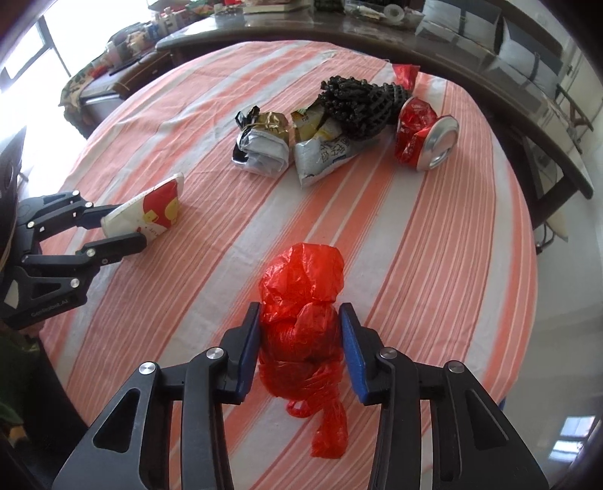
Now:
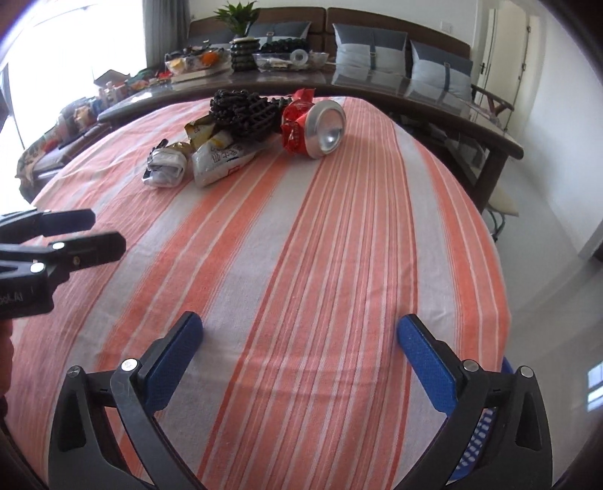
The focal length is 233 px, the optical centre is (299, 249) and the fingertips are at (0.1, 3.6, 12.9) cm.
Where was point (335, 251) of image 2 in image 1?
[422, 296]
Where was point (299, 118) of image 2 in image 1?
[418, 130]
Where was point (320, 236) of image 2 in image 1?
[413, 278]
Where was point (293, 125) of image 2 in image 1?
[410, 136]
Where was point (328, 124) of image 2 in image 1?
[445, 145]
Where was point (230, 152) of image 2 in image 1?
[337, 147]
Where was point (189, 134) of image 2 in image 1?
[295, 121]
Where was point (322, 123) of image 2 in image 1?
[440, 144]
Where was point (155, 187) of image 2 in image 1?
[247, 170]
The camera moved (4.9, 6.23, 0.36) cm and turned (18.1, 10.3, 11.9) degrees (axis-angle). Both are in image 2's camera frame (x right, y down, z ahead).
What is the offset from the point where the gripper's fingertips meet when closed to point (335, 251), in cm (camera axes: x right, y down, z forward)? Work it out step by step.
Match in image 1: (422, 296)
Lens distortion: large, but it has little effect on this depth
Without the rotation = (422, 296) rotated by (-18.1, -10.3, -11.9) degrees = (396, 348)
Disparity in y = 348 - 251 = 97 px
Pixels from centre = 348 - 249 = 99 px
Depth = (focal length · move down - pixels from centre · move ahead) / disparity = (233 · 6.23 - 99 · 0.36) / 97 = (1451.59 - 35.64) / 97 = 1415.95 / 97 = 14.6 cm
Right of the camera = (x - centre x) · depth / focal length = (335 - 299) · 14.6 / 233 = 2.3 cm
Down from the camera = (y - centre y) · depth / focal length = (251 - 249) · 14.6 / 233 = 0.1 cm
Offset = (right, down, depth) - fingertips = (2.3, 0.1, 14.6) - (0.1, 3.6, 12.9) = (2.2, -3.5, 1.7) cm
Between the fingers? no
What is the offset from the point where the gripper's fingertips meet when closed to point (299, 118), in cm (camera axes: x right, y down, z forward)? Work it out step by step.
Match in image 1: (418, 130)
Lens distortion: large, but it has little effect on this depth
Without the rotation = (418, 130) rotated by (-18.1, -10.3, -11.9) degrees = (345, 202)
Disparity in y = 202 - 118 = 84 px
Pixels from centre = 202 - 249 = -47 px
Depth = (focal length · move down - pixels from centre · move ahead) / disparity = (233 · 6.23 - (-47) · 0.36) / 84 = (1451.59 - (-16.92)) / 84 = 1468.51 / 84 = 17.5 cm
Right of the camera ≈ 0.0 cm
Down from the camera ≈ -11.0 cm
Offset = (right, down, depth) - fingertips = (0.0, -11.0, 17.5) - (0.1, 3.6, 12.9) = (-0.1, -14.6, 4.6) cm
Between the fingers? no
